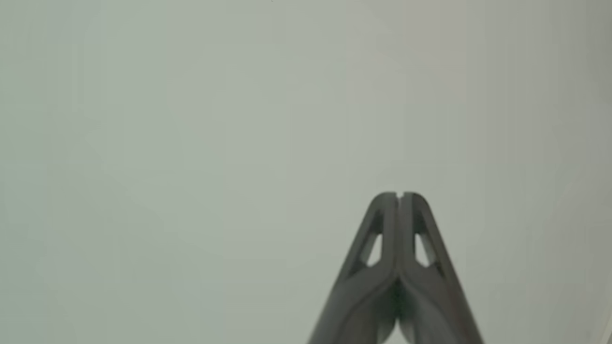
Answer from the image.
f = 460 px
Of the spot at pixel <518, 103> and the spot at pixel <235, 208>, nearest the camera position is the spot at pixel <518, 103>.
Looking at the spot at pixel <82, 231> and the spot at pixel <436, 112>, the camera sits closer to the spot at pixel <436, 112>.
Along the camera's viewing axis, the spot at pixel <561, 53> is 0.500 m out.
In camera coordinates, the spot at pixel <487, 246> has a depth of 0.627 m.
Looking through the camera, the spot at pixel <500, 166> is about 0.573 m away.
